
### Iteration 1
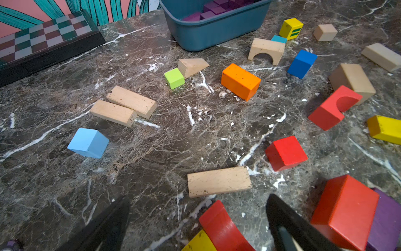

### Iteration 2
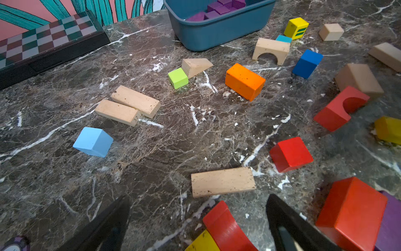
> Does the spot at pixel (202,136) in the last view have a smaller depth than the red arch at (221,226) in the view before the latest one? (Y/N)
N
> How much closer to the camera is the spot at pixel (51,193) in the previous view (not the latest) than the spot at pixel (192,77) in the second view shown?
9.4cm
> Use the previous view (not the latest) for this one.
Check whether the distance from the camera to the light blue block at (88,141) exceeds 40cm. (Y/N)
N
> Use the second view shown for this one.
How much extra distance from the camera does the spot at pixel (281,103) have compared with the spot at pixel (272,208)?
14.7cm
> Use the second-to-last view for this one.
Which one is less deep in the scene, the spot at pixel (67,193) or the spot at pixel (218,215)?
the spot at pixel (218,215)
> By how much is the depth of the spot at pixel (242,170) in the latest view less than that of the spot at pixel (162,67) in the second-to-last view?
12.7cm
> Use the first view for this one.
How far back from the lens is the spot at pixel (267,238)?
15.2cm
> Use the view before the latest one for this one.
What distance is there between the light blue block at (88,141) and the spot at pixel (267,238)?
24.1cm
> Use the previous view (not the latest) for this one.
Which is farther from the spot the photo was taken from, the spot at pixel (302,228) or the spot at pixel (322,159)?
the spot at pixel (322,159)
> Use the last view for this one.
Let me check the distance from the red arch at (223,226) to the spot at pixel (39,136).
31.5cm
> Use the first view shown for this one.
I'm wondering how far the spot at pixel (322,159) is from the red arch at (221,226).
15.9cm
